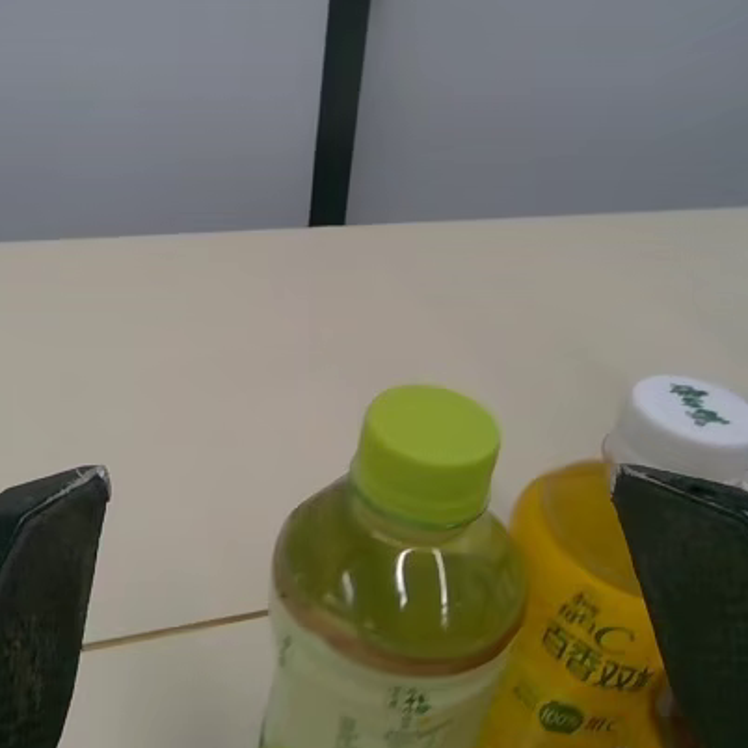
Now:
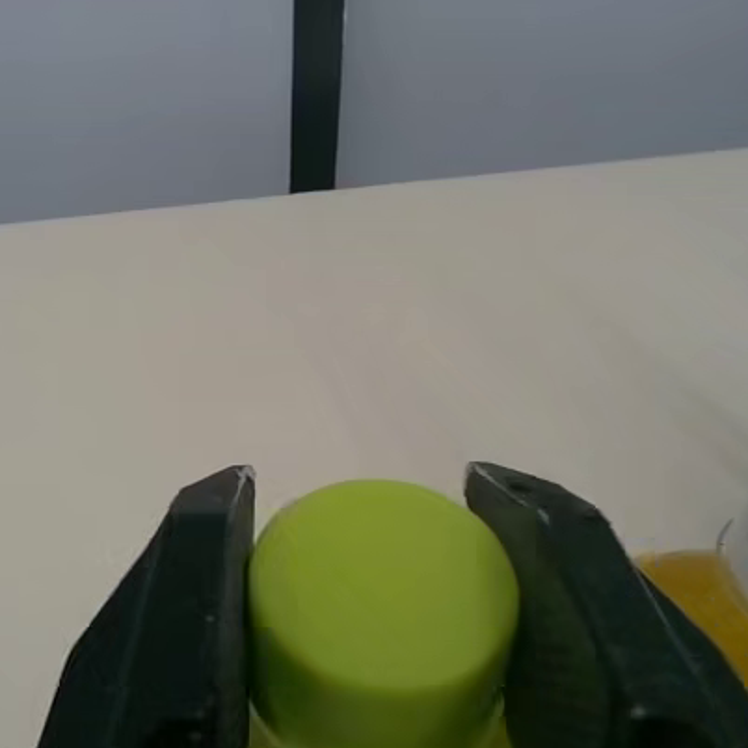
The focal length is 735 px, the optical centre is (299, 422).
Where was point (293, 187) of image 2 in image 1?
[311, 221]
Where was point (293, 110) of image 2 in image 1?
[314, 154]
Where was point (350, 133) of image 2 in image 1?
[362, 175]
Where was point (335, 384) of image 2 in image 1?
[348, 386]
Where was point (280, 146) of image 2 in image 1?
[300, 183]
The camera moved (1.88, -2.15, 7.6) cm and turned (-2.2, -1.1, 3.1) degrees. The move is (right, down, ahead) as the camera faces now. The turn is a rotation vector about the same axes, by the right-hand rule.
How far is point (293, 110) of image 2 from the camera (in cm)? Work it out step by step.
Match in image 1: (314, 154)
Lens distortion: small
With the camera's turn undone = (314, 154) rotated by (2.2, 1.1, -3.1) degrees = (313, 121)
Shift in x = 313 - 293 = 20 px
Pixels from centre = 313 - 299 = 14 px
Depth = (focal length × move right - pixels from centre × move ahead) / shift = (735 × 1.88 - 14 × 7.6) / 20 = (1381.8 - 106.4) / 20 = 1275.4 / 20 = 63.8 cm
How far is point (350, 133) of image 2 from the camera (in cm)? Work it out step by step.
Match in image 1: (362, 175)
Lens distortion: small
With the camera's turn undone = (362, 175) rotated by (2.2, 1.1, -3.1) degrees = (363, 139)
Shift in x = 363 - 350 = 13 px
Pixels from centre = 363 - 299 = 64 px
Depth = (focal length × move right - pixels from centre × move ahead) / shift = (735 × 1.88 - 64 × 7.6) / 13 = (1381.8 - 486.4) / 13 = 895.4 / 13 = 68.9 cm
